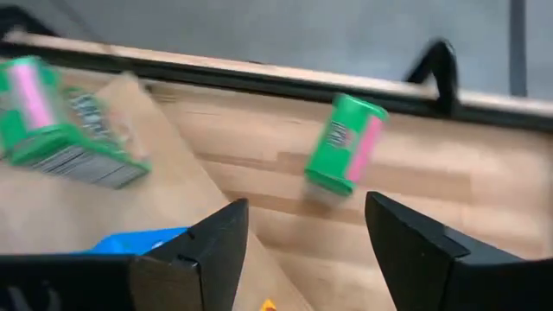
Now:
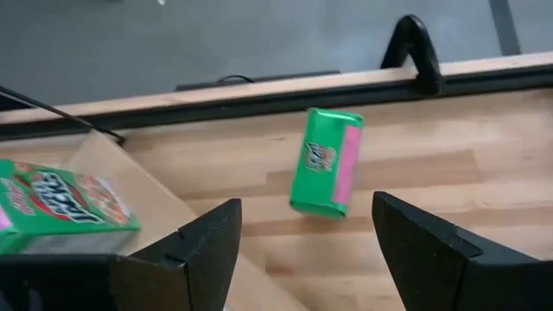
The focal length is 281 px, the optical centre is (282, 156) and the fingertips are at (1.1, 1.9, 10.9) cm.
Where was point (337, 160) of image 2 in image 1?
[356, 143]
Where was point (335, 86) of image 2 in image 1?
[363, 87]
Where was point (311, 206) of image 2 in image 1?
[324, 177]
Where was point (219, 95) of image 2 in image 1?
[251, 69]
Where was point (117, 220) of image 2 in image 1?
[133, 156]
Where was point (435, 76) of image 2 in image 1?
[453, 99]
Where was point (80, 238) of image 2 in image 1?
[102, 159]
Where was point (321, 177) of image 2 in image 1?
[339, 153]
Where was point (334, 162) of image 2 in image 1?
[353, 144]
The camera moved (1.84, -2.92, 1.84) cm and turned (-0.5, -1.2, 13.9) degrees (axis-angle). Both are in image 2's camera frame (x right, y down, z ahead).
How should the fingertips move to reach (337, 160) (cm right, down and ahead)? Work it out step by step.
Same point in image 1: (356, 143)
Lens distortion: small
With the camera's turn undone = (356, 143) rotated by (0.5, 1.2, -13.9) degrees = (357, 122)
Shift in y = 122 − 160 = -38 px
Pixels from centre = 122 − 156 = -34 px
Depth = (focal length × move down − pixels from centre × move ahead) ÷ shift = (281 × (-2.92) − (-34) × 1.84) ÷ (-38) = (-820.52 − (-62.56)) ÷ (-38) = -757.96 ÷ (-38) = 19.9 cm
Right of the camera = (x − centre x) × depth ÷ focal length = (337 − 282) × 19.9 ÷ 281 = 3.9 cm
Down from the camera = (y − centre y) × depth ÷ focal length = (160 − 156) × 19.9 ÷ 281 = 0.3 cm
From the fingertips = (right, down, depth) − fingertips = (3.9, 0.3, 19.9) − (1.1, 1.9, 10.9) = (2.8, -1.6, 9.0) cm
Between the fingers? no
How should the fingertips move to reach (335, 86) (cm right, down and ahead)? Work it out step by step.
Same point in image 1: (363, 87)
Lens distortion: small
With the camera's turn undone = (363, 87) rotated by (0.5, 1.2, -13.9) degrees = (350, 66)
Shift in y = 66 − 86 = -20 px
Pixels from centre = 66 − 156 = -90 px
Depth = (focal length × move down − pixels from centre × move ahead) ÷ shift = (281 × (-2.92) − (-90) × 1.84) ÷ (-20) = (-820.52 − (-165.6)) ÷ (-20) = -654.92 ÷ (-20) = 32.7 cm
Right of the camera = (x − centre x) × depth ÷ focal length = (335 − 282) × 32.7 ÷ 281 = 6.2 cm
Down from the camera = (y − centre y) × depth ÷ focal length = (86 − 156) × 32.7 ÷ 281 = -8.1 cm
From the fingertips = (right, down, depth) − fingertips = (6.2, -8.1, 32.7) − (1.1, 1.9, 10.9) = (5.1, -10.0, 21.8) cm
Between the fingers? no
